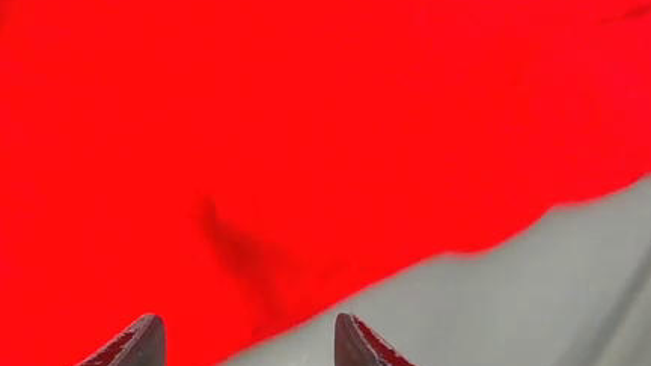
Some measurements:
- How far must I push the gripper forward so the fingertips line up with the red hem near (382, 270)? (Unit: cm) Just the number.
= 5.8
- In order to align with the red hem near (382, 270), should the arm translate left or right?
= right
